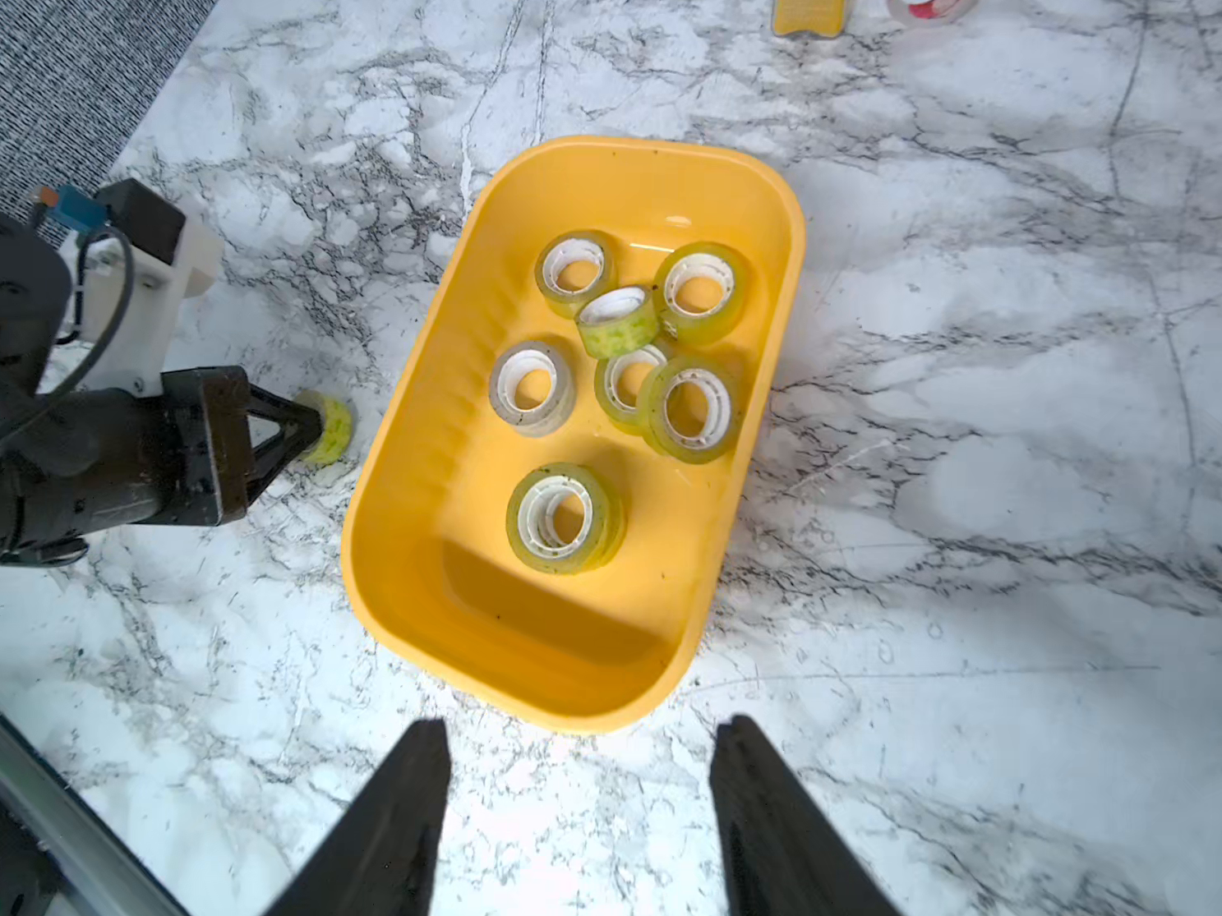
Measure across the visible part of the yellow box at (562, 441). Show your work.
Real span ≈ 24.7 cm
Opposite edges: (488, 703), (648, 141)
Span in the image = √((648 − 488)² + (703 − 141)²) = 584 px
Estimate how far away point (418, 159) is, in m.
0.408
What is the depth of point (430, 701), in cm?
28.6
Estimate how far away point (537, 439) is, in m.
0.309
